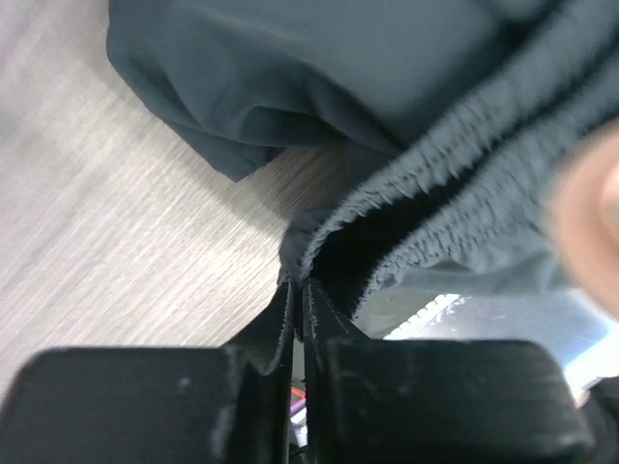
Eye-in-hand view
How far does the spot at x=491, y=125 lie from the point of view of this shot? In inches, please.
The camera is 4.8 in from the spot at x=491, y=125.
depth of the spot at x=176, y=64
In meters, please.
The depth is 0.144 m.
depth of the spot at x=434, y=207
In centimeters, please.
Roughly 13.8 cm.
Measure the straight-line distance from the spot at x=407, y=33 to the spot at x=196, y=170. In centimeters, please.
Roughly 15.7 cm in a straight line.
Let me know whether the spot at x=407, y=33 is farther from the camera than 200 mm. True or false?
False.
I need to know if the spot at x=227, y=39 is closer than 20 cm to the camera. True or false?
True.
